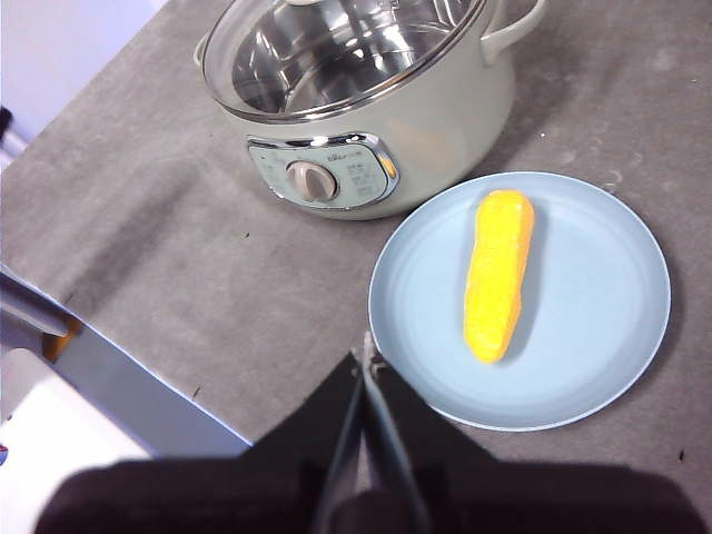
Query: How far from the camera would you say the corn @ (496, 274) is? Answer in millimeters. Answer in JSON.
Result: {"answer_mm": 340}
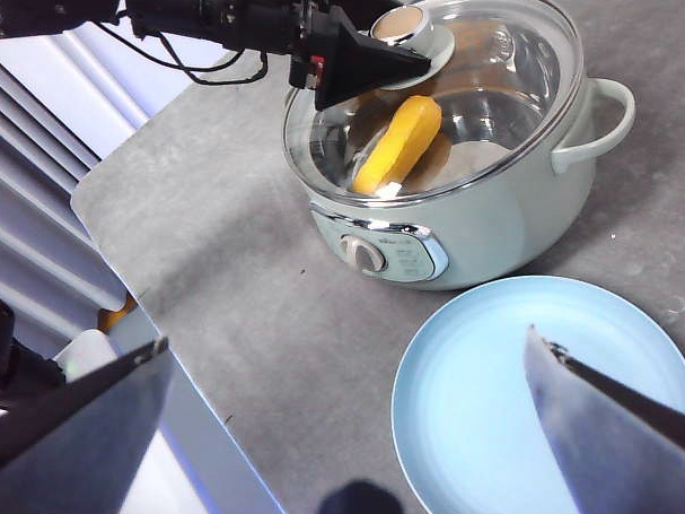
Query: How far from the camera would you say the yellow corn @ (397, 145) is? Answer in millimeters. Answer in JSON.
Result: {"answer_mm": 458}
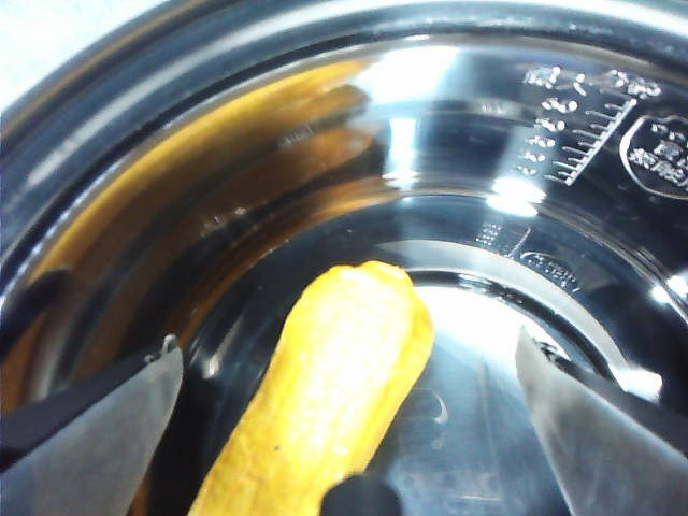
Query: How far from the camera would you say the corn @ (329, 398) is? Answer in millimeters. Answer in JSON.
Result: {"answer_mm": 126}
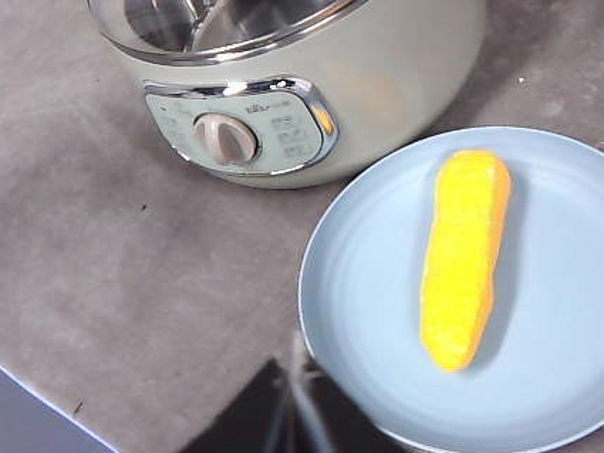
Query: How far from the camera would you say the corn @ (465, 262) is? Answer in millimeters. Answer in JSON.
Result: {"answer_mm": 337}
